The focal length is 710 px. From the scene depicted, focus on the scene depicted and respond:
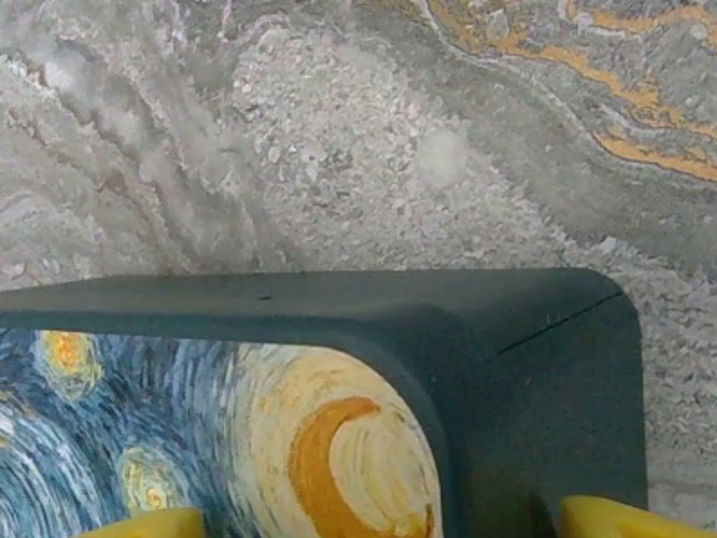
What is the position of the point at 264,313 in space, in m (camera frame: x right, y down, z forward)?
(-0.011, 0.005, 0.086)

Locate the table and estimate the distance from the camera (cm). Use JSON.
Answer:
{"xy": [549, 38], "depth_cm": 13.4}

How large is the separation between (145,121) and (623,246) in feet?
0.460

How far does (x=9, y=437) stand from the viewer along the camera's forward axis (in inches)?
4.72

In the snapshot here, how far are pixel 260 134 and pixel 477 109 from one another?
61 mm

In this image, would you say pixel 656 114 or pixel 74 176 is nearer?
pixel 656 114

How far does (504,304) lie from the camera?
0.312ft

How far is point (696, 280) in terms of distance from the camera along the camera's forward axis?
0.123 meters

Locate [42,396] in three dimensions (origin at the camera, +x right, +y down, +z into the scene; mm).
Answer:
(-50, 20, 112)

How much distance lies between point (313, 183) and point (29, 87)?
0.127 m

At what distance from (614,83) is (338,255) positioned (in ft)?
0.240

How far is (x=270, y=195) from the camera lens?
181 mm

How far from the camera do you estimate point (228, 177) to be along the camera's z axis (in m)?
0.189

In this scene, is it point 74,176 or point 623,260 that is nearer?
point 623,260

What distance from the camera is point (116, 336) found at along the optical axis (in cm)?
9.8

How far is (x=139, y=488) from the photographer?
3.91 inches

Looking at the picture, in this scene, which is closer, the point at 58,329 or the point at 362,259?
the point at 58,329

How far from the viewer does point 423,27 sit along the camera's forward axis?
0.489 ft
